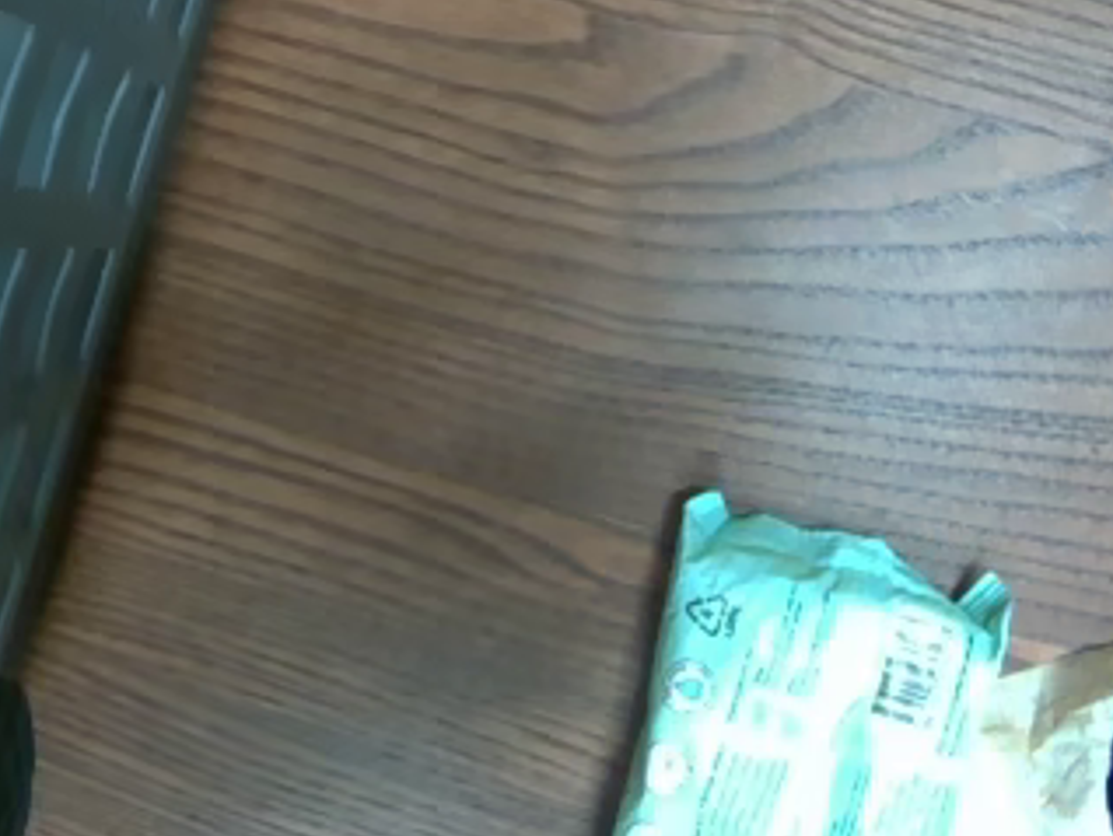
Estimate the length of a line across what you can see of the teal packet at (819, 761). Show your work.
Actual size: about 7.0 cm
Opposite edges: (649, 719), (954, 796)
Apparent size = sqrt((954 - 649)^2 + (796 - 719)^2) = 315 px
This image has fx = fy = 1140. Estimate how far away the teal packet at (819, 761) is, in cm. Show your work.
Depth = focal length * actual size / apparent size = 1140 * 7.0 / 315 = 25.3 cm
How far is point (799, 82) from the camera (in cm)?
27.8
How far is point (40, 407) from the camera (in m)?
0.257
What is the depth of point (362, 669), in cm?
28.9
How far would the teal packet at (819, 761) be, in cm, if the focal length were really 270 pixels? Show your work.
Depth = focal length * actual size / apparent size = 270 * 7.0 / 315 = 6.0 cm
